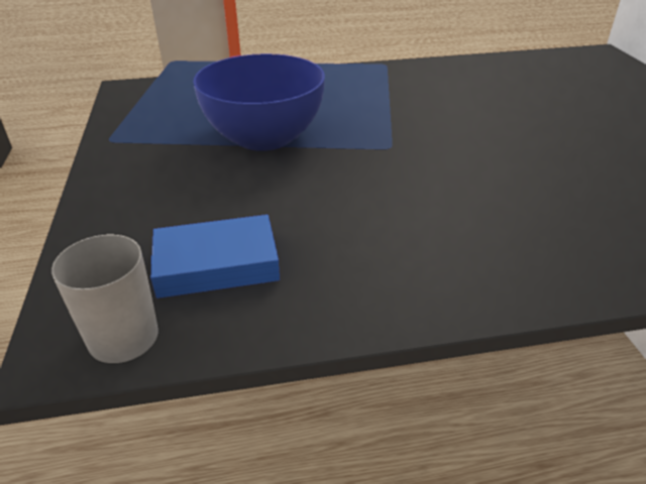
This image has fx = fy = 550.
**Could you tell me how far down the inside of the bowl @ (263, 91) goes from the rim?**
11.7 cm

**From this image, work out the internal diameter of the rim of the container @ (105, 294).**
9.1 cm

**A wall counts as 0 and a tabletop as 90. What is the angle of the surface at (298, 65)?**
4°

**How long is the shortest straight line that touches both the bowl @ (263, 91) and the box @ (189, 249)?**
20.7 cm

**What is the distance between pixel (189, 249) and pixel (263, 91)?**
50.1 cm

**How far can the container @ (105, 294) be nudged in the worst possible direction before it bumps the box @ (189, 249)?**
2.8 cm

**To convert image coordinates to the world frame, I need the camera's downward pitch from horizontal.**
38°

